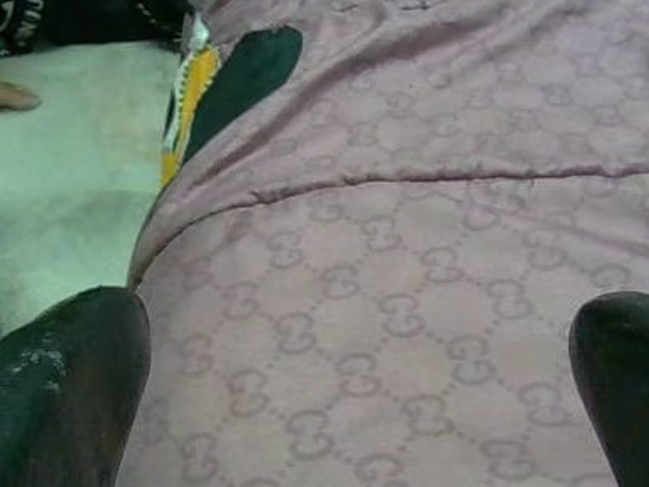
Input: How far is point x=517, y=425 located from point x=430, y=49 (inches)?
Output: 8 inches.
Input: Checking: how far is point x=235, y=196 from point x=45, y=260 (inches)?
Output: 25 inches.
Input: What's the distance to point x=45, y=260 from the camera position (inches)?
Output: 32 inches.
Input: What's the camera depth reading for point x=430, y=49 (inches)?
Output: 12 inches.
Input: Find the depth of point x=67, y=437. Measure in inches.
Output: 3 inches.
